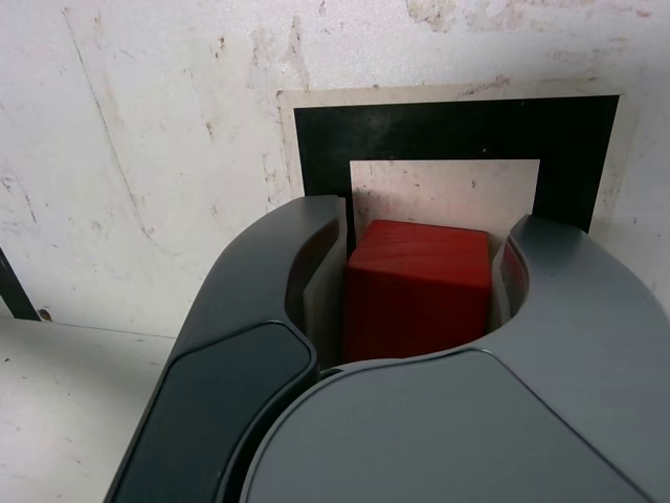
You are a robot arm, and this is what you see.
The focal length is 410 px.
Question: whether the surface at x=478, y=27 is farther from the viewer than the surface at x=76, y=26
Reply YES or NO.
Answer: NO.

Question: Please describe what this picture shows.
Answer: A grey gripper is positioned around a red cube, above a scuffed white surface bearing a black square outline.

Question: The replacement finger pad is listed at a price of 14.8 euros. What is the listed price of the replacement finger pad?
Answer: 14.8 euros

Question: Not the pixel distance, the real one: how far is the surface at x=222, y=315 from the red cube @ x=417, y=289 (inches)?
Answer: Around 2 inches.

Question: What distance is the surface at x=222, y=315 from the camera at (inches)?
Answer: Around 3 inches.

Question: Please report the distance between the lens and the red cube @ x=417, y=289. Use inches.
Answer: Around 4 inches.

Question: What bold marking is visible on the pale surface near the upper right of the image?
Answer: A thick black square outline

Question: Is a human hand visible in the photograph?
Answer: No, none is visible

